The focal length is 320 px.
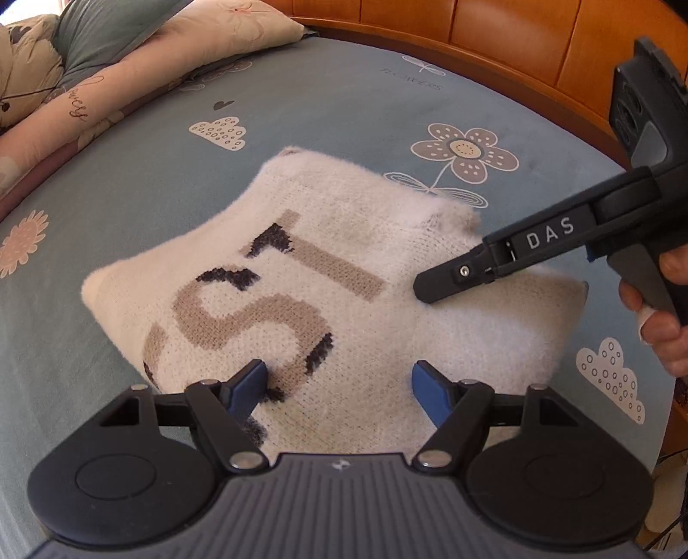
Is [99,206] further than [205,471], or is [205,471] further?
[99,206]

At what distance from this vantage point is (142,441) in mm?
60

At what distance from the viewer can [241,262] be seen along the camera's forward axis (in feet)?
0.607

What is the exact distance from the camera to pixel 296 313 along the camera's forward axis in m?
0.167

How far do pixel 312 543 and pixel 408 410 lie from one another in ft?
0.380

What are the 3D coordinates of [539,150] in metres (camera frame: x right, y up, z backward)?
(0.332, 0.237, -0.425)

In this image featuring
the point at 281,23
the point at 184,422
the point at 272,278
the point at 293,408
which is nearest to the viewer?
the point at 184,422

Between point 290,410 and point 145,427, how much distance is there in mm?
85

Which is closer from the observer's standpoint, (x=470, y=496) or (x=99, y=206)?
(x=470, y=496)

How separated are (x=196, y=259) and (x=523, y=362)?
0.200 m

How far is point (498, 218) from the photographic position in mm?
333

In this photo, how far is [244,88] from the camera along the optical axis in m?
0.520

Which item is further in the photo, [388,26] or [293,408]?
[388,26]

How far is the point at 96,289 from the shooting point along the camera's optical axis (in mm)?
174

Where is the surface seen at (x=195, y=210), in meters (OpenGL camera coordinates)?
(-0.165, 0.093, -0.335)

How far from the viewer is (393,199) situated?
0.678ft

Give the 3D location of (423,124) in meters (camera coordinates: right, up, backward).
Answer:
(0.128, 0.258, -0.438)

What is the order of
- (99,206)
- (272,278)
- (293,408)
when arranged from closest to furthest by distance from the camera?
(293,408)
(272,278)
(99,206)

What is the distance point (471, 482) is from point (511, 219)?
354mm

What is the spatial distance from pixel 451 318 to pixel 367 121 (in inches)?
15.21

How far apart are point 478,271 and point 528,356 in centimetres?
5.6

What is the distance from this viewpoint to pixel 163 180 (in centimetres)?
36.9

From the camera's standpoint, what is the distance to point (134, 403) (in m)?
0.079
